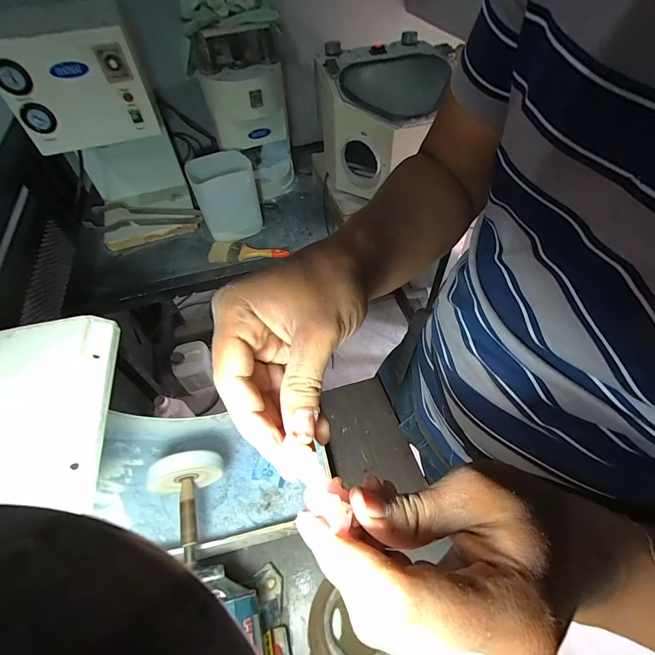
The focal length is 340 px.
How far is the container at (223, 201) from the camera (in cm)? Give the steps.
Opposite edges: (214, 152), (239, 240)
True size across the view ≈ 24.1 cm
Apparent size = sqrt((239 - 214)^2 + (240 - 152)^2) = 91 px
Depth = focal length * true size / apparent size = 340 * 24.1 / 91 = 90.0 cm
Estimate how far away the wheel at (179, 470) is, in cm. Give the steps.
Opposite edges: (146, 480), (223, 464)
True size across the view ≈ 10.3 cm
Apparent size = sqrt((223 - 146)^2 + (480 - 464)^2) = 79 px
Depth = focal length * true size / apparent size = 340 * 10.3 / 79 = 44.3 cm
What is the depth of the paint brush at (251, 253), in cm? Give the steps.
Opposite edges: (208, 252), (289, 252)
True size across the view ≈ 21.2 cm
Apparent size = 289 - 208 = 81 px
Depth = focal length * true size / apparent size = 340 * 21.2 / 81 = 89.0 cm
